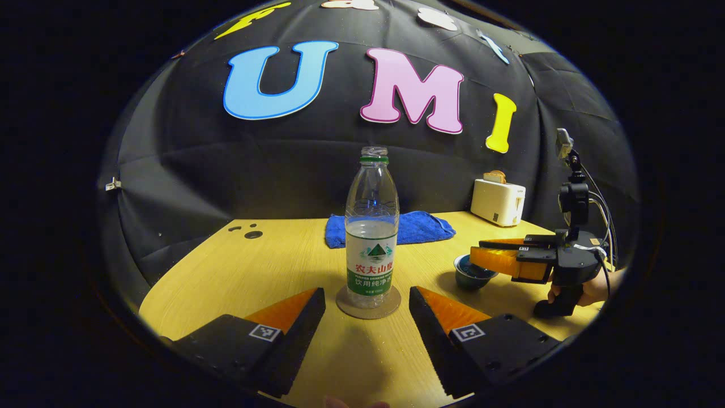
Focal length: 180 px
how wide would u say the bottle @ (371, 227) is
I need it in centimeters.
5.5 cm.
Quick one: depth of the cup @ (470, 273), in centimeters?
22.4 cm.
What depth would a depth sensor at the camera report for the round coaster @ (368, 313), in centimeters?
20.6 cm.
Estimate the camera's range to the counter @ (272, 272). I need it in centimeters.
28.1 cm.
